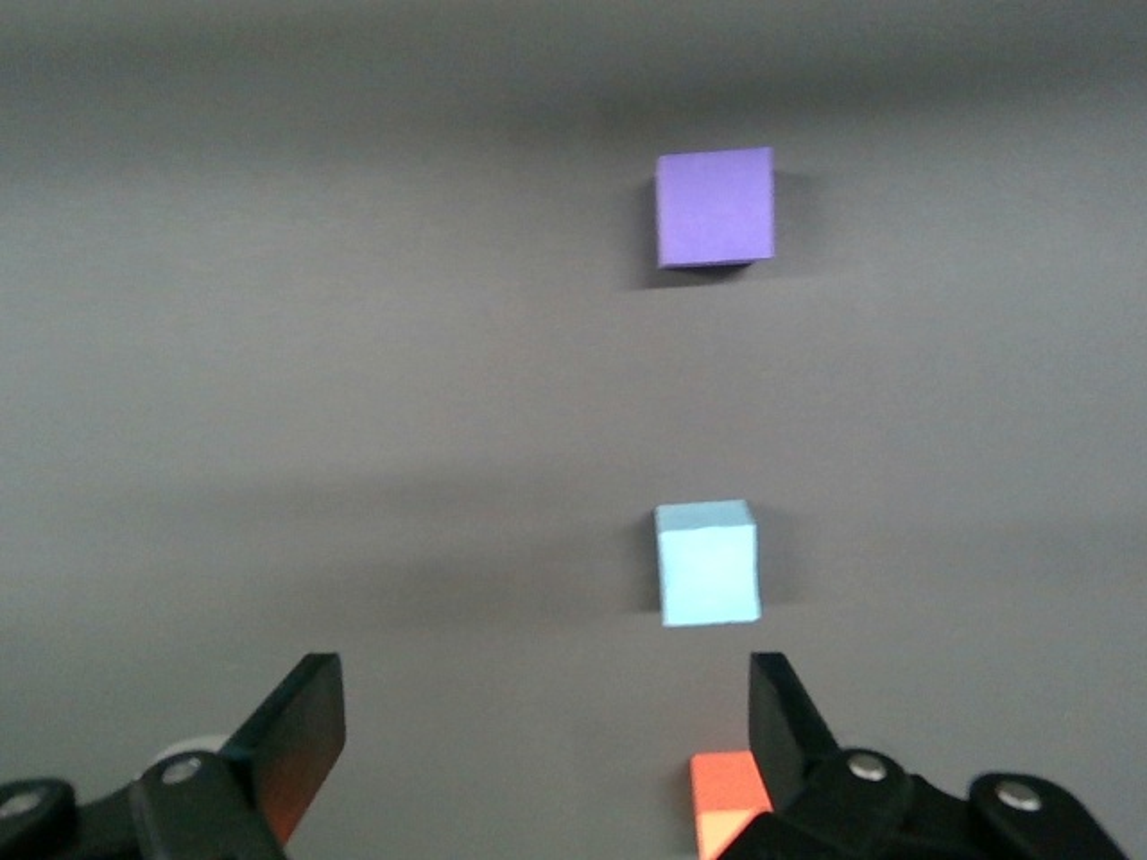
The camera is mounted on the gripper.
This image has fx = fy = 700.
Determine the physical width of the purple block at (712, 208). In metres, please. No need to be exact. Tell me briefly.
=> I'd estimate 0.07 m.
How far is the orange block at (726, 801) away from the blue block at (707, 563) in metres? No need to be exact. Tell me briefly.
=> ~0.18 m
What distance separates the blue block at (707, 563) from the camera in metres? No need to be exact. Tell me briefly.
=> Close to 0.42 m.
